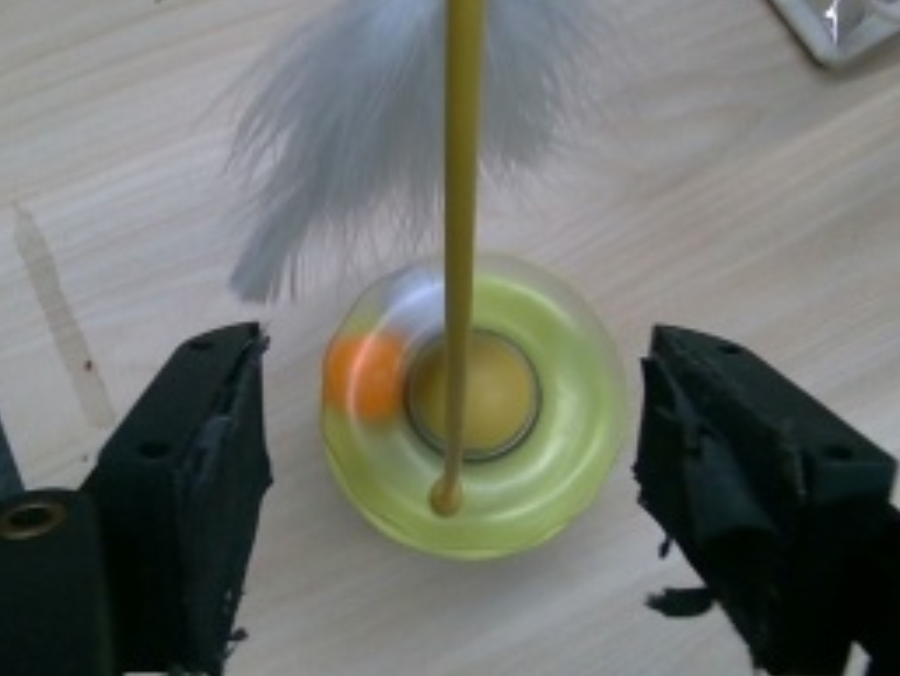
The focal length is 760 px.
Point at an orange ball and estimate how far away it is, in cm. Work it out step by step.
Pixel: (365, 362)
Edge pixels: (365, 334), (365, 418)
Size in the image = 418 − 334 = 84 px
Actual size ≈ 2.3 cm
Distance from the camera = focal length × actual size / size in the image = 760 × 2.3 / 84 = 20.8 cm
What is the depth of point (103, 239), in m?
0.279
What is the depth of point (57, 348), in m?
0.271
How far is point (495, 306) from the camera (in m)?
0.213
